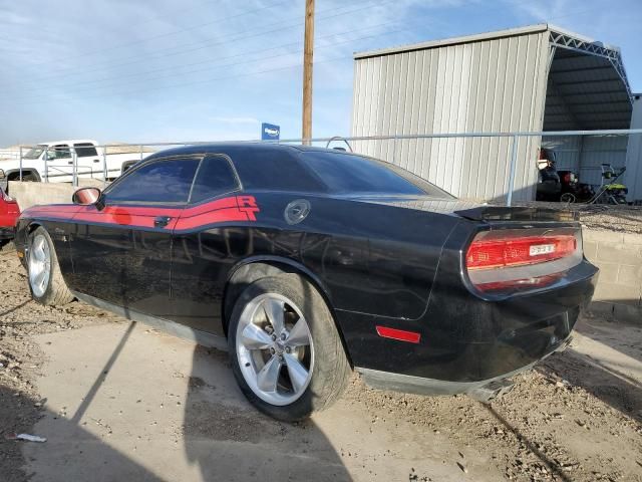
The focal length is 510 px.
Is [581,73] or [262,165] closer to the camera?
[262,165]

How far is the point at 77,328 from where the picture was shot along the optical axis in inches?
164

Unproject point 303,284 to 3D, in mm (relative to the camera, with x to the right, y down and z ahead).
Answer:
(-91, 227, 2625)

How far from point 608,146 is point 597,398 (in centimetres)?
2331

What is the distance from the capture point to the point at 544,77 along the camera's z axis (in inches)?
499

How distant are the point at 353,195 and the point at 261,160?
745 mm

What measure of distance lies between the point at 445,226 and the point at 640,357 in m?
2.83

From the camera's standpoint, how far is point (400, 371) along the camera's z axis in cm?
238

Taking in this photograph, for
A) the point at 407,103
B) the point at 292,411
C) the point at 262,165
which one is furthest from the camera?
the point at 407,103

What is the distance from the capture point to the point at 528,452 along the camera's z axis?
8.46 ft

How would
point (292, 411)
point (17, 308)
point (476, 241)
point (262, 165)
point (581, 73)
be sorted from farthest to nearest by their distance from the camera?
point (581, 73)
point (17, 308)
point (262, 165)
point (292, 411)
point (476, 241)

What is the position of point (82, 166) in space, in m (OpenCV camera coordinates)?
(-6.91, -2.17, 14.64)

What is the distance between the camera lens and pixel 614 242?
5176 millimetres

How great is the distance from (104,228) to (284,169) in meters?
1.64

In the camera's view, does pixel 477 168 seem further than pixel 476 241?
Yes

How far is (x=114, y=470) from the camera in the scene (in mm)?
2289

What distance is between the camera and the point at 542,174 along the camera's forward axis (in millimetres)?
13844

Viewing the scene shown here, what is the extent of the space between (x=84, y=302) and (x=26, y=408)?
1.96 meters

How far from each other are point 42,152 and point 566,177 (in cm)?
1602

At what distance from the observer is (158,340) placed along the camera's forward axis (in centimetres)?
397

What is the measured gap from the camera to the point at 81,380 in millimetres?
3195

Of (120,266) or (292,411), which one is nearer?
(292,411)

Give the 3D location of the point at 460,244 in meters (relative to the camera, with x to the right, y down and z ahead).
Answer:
(0.60, 0.02, 2.17)
